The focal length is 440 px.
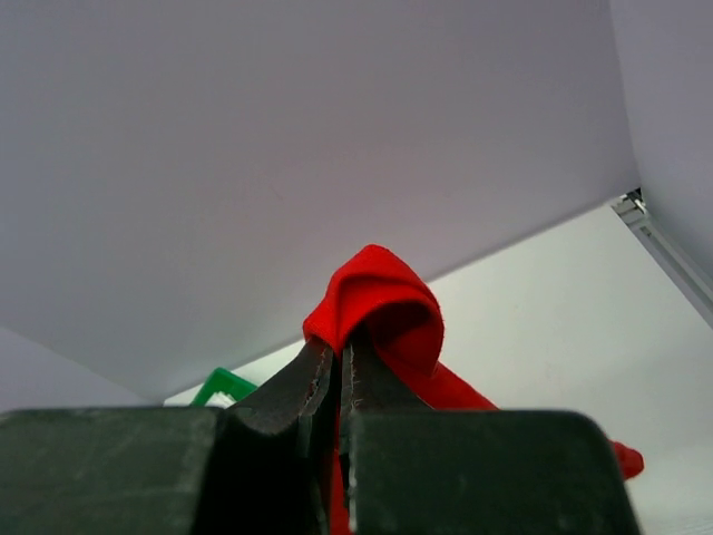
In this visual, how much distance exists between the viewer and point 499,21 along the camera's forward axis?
565 millimetres

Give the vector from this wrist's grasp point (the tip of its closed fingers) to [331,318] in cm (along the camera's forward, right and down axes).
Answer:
(-2.1, -0.3, -0.5)

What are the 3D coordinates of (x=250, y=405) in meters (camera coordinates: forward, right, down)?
(0.078, -0.019, 0.024)

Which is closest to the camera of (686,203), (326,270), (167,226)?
(686,203)

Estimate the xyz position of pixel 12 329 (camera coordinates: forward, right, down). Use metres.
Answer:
(0.904, -0.719, 0.122)

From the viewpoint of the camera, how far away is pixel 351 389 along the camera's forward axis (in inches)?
3.42

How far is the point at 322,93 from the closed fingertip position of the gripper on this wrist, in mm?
537

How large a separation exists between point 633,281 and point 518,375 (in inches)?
8.76

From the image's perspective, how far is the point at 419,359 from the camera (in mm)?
156

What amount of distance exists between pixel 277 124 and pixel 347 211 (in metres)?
0.189

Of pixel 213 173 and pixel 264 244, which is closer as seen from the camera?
pixel 213 173

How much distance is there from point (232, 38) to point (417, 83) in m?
0.252

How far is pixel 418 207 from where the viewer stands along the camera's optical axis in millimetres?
763

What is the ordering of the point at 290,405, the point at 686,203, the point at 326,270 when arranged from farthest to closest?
the point at 326,270, the point at 686,203, the point at 290,405

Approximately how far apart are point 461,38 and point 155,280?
2.186ft

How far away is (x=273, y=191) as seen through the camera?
0.717 metres

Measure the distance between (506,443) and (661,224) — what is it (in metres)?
0.831

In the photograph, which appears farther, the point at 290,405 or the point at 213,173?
the point at 213,173

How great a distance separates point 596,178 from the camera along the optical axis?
744mm

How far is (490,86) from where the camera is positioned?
2.045 feet

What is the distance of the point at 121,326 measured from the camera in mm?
915

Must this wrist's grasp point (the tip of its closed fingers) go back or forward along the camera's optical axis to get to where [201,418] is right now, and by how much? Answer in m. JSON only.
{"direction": "back", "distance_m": 0.115}

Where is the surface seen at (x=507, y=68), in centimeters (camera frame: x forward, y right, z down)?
(60.7, 20.7, -28.1)

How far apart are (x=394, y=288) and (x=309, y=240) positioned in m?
0.666

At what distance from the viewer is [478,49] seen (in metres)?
0.587

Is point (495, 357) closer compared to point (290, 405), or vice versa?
point (290, 405)

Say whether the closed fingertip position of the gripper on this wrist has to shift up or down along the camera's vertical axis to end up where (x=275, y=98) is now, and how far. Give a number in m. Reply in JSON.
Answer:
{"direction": "up", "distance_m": 0.259}
